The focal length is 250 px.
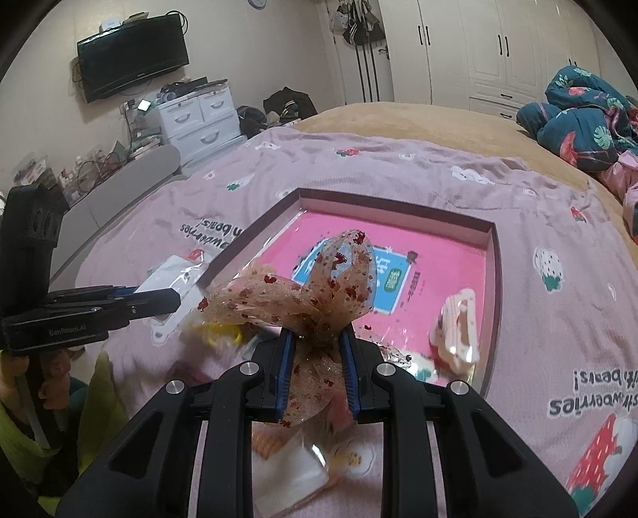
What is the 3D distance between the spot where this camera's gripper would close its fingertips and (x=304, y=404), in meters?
0.042

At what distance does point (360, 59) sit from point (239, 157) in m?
2.909

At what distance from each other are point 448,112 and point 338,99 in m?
2.393

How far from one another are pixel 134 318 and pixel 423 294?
0.853 feet

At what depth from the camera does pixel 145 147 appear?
1.020 m

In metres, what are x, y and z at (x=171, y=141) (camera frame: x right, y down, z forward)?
(-0.838, -0.696, 1.105)

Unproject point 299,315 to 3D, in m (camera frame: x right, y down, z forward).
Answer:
(-0.007, 0.023, 0.100)

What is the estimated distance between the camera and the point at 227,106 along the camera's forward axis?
52.33 inches

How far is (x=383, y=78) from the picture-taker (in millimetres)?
2320

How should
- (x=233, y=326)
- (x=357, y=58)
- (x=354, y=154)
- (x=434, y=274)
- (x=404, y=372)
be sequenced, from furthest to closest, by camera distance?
(x=357, y=58) > (x=354, y=154) > (x=434, y=274) > (x=233, y=326) > (x=404, y=372)

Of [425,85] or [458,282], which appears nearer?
[458,282]

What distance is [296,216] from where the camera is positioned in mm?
391

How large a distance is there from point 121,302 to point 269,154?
60.3cm

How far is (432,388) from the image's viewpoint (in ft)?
0.223

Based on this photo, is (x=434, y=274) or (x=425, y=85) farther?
(x=425, y=85)

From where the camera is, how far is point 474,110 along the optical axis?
1676mm

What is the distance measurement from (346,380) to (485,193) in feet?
1.401

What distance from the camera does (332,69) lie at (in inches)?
101.31

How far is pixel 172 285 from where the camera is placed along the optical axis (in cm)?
17.5

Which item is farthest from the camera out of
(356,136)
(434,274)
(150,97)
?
(150,97)

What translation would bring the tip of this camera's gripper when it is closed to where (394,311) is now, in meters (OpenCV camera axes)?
(0.075, 0.013, 0.102)

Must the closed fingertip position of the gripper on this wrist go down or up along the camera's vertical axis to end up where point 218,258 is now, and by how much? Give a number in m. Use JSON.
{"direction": "up", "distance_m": 0.041}

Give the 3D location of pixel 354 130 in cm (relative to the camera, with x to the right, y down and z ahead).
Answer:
(13.8, -48.1, 79.6)

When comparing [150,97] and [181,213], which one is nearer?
[181,213]

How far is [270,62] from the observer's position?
184.0 cm

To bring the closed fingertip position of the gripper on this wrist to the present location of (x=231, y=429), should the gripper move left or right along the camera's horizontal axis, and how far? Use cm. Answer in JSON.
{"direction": "left", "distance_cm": 2.4}

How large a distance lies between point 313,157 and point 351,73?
3011 mm
